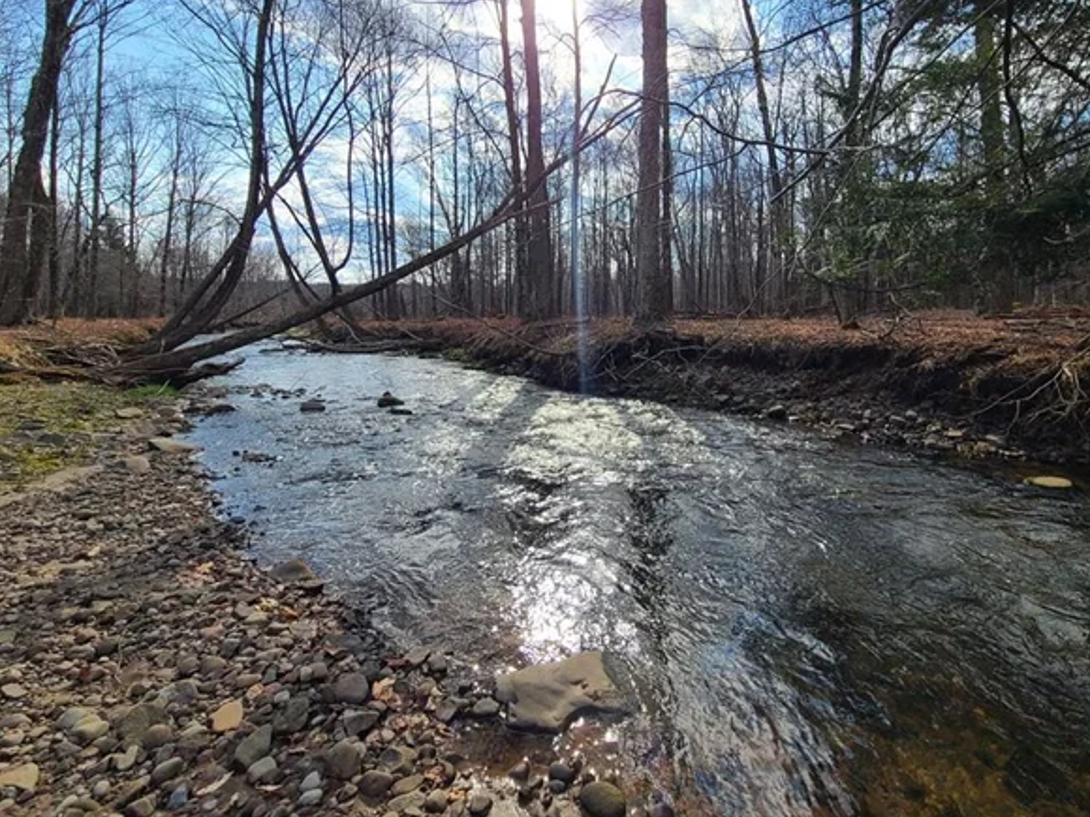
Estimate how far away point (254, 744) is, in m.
1.75
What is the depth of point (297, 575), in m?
2.97
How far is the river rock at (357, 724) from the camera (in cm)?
190.5
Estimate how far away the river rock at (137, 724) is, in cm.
182.4
